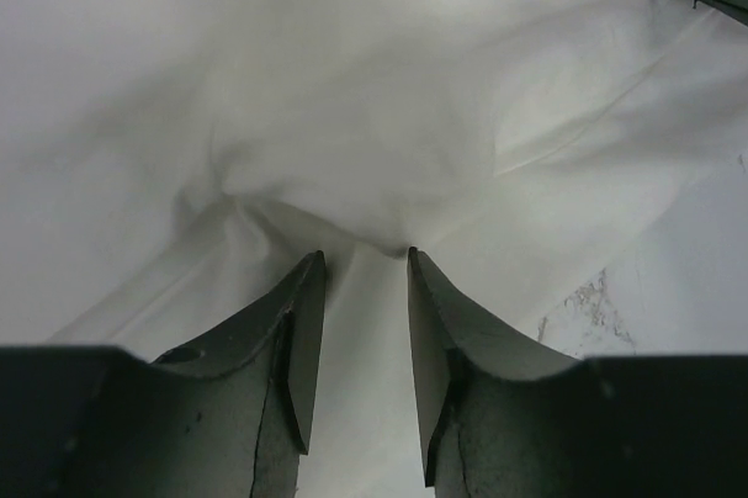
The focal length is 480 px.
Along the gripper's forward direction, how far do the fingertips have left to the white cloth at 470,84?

Close to 6.0 centimetres.

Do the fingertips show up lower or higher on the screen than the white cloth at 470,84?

In the 2D image, the fingertips appear lower than the white cloth at 470,84.

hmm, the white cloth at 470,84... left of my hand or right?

Right, as far as I can tell.

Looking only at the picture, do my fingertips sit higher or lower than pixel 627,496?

In the picture, the fingertips appear higher than pixel 627,496.

